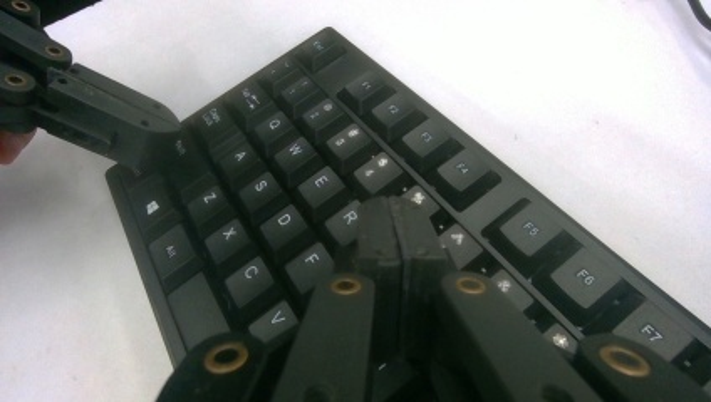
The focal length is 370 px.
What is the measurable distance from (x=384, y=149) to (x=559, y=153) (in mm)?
72

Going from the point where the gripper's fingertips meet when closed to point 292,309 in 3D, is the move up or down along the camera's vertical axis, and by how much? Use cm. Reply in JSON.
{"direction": "down", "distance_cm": 2.8}

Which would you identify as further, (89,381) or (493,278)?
(89,381)

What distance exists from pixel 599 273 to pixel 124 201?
173mm

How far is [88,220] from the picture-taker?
170 mm

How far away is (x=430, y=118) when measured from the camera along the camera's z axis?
0.450ft

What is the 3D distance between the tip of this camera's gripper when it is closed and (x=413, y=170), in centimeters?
2.8

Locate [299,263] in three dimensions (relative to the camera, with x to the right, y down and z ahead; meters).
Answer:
(-0.018, 0.021, 0.119)

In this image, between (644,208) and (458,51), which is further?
(458,51)

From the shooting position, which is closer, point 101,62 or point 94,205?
point 94,205

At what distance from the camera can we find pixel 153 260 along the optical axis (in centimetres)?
13.3

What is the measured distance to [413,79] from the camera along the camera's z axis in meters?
0.180

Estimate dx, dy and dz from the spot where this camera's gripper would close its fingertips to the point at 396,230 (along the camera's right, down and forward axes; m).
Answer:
(0.001, 0.000, -0.029)

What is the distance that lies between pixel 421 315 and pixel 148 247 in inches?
4.37

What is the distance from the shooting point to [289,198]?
13.4 cm

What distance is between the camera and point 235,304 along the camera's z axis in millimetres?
118

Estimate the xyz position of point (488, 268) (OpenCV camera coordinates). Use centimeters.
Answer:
(4.0, 2.0, 10.8)

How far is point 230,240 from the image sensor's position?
0.130 m

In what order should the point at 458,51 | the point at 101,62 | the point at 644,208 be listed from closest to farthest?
the point at 644,208, the point at 458,51, the point at 101,62

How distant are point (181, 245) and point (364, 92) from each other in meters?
0.092

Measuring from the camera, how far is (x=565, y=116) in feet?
0.507

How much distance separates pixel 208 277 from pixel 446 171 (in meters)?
0.090

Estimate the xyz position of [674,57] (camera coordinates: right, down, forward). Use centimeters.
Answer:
(14.1, -6.3, 16.0)

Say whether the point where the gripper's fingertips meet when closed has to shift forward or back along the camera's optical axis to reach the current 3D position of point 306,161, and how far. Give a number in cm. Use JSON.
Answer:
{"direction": "forward", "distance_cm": 2.7}

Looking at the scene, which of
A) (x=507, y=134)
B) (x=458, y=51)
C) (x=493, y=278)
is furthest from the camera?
(x=458, y=51)

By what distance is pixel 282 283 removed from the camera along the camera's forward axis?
0.398ft

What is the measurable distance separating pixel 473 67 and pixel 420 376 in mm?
145
